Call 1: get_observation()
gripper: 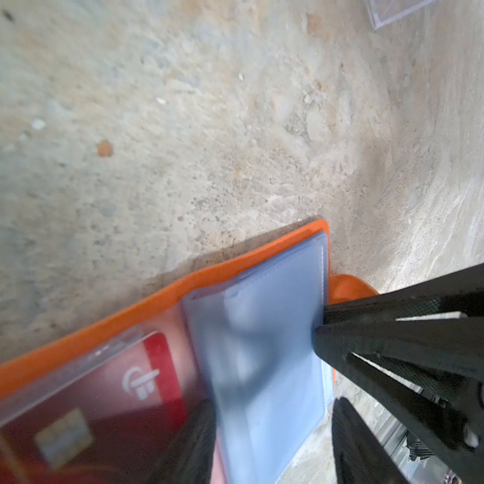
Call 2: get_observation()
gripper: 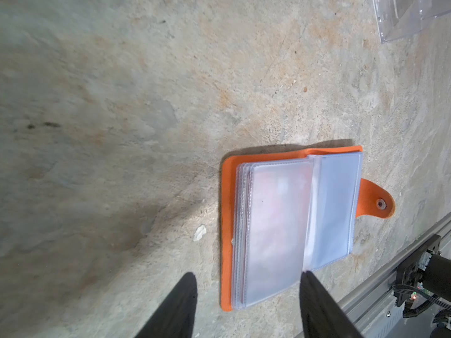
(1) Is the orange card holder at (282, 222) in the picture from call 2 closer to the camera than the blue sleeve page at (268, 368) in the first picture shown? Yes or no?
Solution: No
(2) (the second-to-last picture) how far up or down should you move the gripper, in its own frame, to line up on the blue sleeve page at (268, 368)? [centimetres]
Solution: 0.3 centimetres up
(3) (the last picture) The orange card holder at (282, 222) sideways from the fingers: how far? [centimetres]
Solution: 2.6 centimetres to the right
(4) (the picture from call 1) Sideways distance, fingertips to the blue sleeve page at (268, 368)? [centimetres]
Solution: 0.1 centimetres to the left
